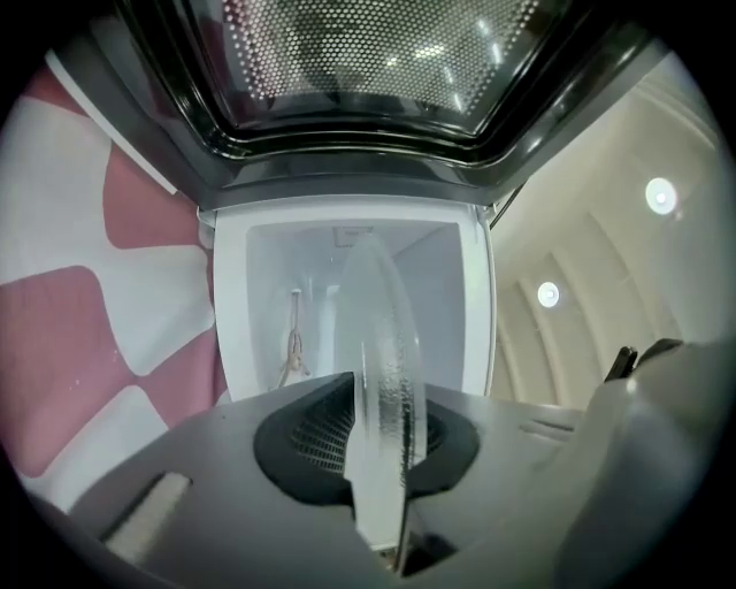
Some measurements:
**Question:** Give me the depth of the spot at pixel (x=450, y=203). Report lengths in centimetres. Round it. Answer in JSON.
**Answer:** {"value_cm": 13}

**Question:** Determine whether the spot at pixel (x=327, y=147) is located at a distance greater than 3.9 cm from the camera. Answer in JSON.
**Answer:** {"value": true}

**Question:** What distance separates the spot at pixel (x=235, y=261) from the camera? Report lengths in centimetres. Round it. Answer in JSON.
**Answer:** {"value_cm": 12}

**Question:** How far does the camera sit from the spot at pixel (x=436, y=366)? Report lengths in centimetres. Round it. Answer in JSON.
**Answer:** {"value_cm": 19}

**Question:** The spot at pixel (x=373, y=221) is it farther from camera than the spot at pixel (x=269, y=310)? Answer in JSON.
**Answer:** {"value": false}

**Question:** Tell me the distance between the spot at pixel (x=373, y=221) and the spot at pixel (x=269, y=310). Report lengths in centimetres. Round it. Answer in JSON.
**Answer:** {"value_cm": 13}

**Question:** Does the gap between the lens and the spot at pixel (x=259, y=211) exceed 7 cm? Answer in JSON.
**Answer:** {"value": true}

